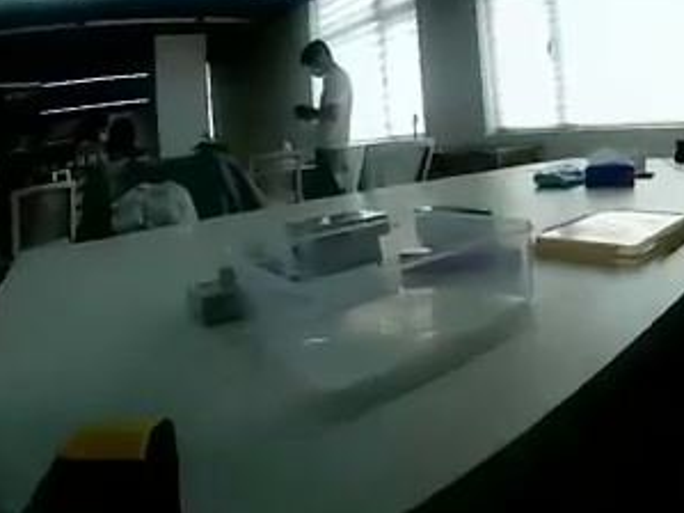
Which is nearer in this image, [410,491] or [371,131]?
[410,491]

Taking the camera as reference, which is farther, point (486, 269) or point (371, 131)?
point (371, 131)

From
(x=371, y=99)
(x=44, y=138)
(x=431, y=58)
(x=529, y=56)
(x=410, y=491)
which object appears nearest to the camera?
(x=410, y=491)

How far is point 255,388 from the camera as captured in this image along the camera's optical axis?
334 mm

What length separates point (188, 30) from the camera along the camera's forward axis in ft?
19.677

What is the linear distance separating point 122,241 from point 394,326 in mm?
928

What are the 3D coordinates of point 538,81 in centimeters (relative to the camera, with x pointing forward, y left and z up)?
(284.7, -126.1, 114.9)

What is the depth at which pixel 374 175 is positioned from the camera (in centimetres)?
174.7

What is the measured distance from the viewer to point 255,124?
20.317 feet

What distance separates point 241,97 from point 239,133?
1.660 ft

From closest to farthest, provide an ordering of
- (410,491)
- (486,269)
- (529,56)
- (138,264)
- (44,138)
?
(410,491) → (486,269) → (138,264) → (529,56) → (44,138)

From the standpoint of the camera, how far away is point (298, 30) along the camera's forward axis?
209.15 inches

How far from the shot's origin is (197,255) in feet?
2.745

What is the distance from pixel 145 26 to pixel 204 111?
4.866 ft

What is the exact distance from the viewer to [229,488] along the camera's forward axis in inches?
8.87

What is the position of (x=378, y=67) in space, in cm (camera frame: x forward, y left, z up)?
(423.9, -29.0, 172.5)

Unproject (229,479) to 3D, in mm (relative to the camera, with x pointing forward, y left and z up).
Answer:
(234, 64, -116)

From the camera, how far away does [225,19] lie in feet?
20.161

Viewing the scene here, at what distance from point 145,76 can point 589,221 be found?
6527 millimetres

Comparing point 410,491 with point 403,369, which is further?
point 403,369

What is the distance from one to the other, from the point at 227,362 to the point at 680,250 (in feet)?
1.678

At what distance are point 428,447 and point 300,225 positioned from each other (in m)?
0.434

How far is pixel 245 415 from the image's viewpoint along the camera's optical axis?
298mm
